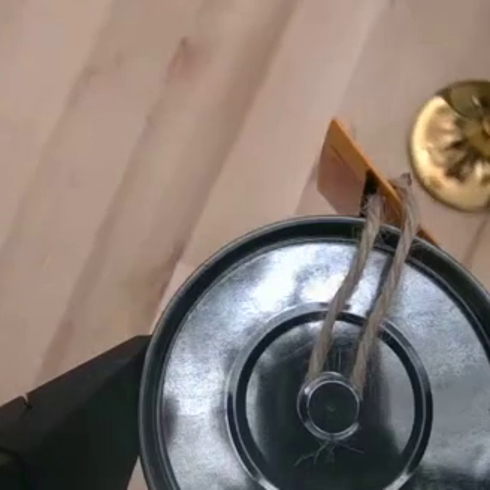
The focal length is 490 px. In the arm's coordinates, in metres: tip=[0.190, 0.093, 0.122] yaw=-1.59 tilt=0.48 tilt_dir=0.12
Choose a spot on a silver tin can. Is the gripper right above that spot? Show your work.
Silver tin can: pixel (335, 390)
Where the gripper would land: (325, 356)
Error right in the picture ≈ 0.001 m
Error up in the picture ≈ -0.006 m
Picture right, in the arm's axes = (cos(yaw), sin(yaw)) = (cos(-1.59), sin(-1.59)) = (-0.019, -1.000)
Picture up, in the arm's axes = (-sin(yaw), cos(yaw)) = (1.000, -0.019)
Move = error right × picture right + error up × picture up = 0.001 × (-0.019, -1.000) + (-0.006) × (1.000, -0.019) = (-0.006, -0.001) m
Target = tip + move = (0.190, 0.093) + (-0.006, -0.001) = (0.184, 0.092) m
Distance to move = √((-0.006)² + (-0.001)²) = 0.006 m
Lined up (within 0.02 m)? 0.006 < 0.02, so yes
